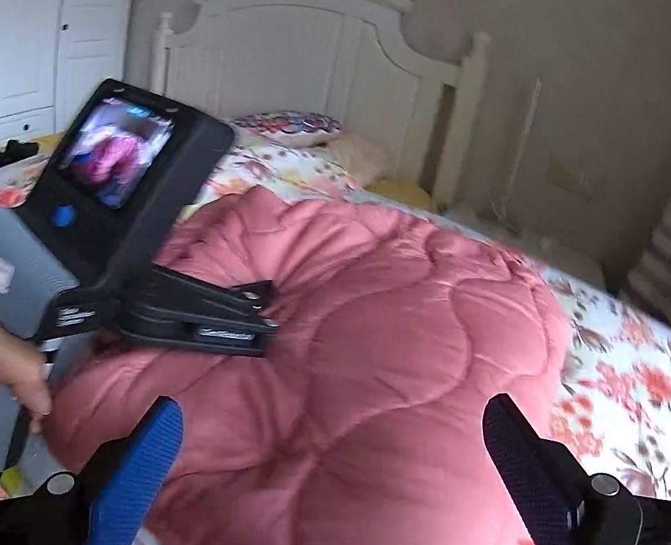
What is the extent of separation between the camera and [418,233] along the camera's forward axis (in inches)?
12.06

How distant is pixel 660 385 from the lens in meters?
0.36

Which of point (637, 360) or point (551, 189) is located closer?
point (637, 360)

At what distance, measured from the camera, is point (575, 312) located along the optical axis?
1.545ft

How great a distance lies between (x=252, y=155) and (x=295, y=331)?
0.50 m

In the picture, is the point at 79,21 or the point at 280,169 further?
the point at 79,21

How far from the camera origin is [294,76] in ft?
4.63

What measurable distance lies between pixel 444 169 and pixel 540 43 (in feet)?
1.79

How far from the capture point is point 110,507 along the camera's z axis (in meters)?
0.07

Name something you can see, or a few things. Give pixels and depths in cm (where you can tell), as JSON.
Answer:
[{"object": "coat", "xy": [361, 418]}, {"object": "bedspread", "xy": [655, 385], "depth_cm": 35.7}]

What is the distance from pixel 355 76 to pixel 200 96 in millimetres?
789

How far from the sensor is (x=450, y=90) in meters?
1.17

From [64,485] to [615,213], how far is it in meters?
1.39

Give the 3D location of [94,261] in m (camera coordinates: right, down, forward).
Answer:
(-0.096, -0.006, 0.141)

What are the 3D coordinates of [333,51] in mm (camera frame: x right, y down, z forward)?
(-4, -802, 1302)

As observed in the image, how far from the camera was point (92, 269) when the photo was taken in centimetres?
13.9

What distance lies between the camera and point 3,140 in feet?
5.05
